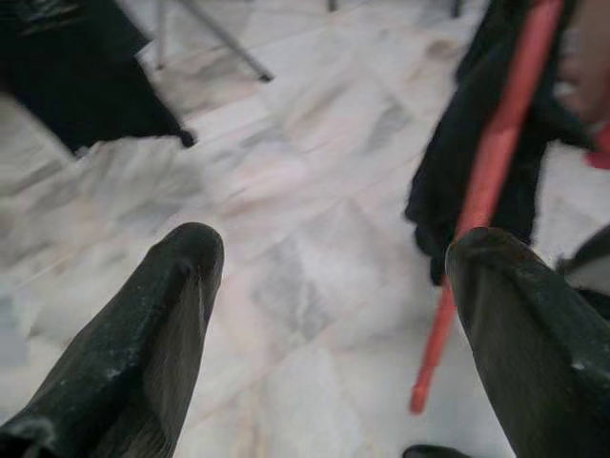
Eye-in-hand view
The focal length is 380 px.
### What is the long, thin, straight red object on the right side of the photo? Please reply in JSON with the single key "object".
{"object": "stick"}

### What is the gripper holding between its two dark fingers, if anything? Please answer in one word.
Nothing

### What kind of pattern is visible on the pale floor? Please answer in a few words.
Marbled, with grey and pinkish patches

### Tell me the distance between the camera and the red bar at pixel (485,180).
0.280 m

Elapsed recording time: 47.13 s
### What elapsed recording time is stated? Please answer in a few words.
47.13 s

